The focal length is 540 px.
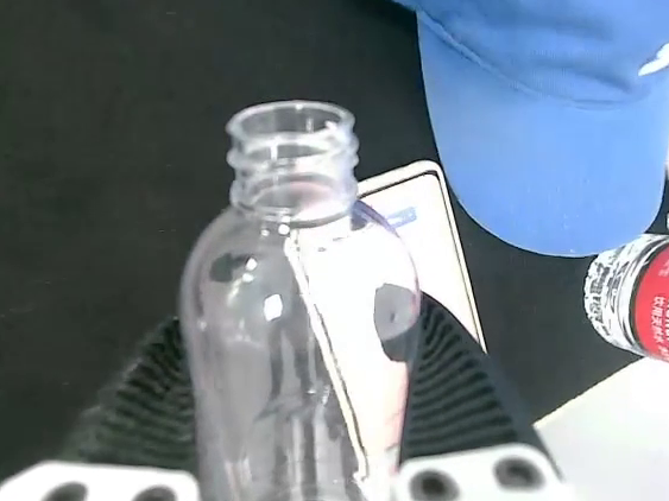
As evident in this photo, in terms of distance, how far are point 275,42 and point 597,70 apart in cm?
12.0

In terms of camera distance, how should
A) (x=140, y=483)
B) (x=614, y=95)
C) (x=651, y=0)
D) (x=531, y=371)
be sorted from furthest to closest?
(x=531, y=371) → (x=614, y=95) → (x=651, y=0) → (x=140, y=483)

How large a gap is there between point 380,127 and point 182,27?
86 mm

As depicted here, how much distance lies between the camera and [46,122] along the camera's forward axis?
0.612 ft

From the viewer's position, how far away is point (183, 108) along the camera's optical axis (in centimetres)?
20.0

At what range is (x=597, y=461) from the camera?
0.293m

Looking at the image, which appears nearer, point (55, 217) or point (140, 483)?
point (140, 483)

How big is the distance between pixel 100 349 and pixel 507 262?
17.9 cm

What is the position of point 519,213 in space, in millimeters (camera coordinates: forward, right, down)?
(239, 82, -17)

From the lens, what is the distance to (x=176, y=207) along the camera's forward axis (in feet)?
0.668

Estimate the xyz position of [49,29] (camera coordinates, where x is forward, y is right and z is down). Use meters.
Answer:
(0.183, -0.097, -0.075)

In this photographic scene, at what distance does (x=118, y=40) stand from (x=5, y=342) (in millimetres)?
113

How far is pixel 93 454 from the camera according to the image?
3.27 inches

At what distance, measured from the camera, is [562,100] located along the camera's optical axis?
0.689ft

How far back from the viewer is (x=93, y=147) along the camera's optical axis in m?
0.192

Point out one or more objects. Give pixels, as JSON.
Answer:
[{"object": "bottle", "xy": [289, 190]}]

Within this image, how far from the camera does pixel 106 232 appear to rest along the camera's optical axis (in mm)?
197

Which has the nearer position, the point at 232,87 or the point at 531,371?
the point at 232,87
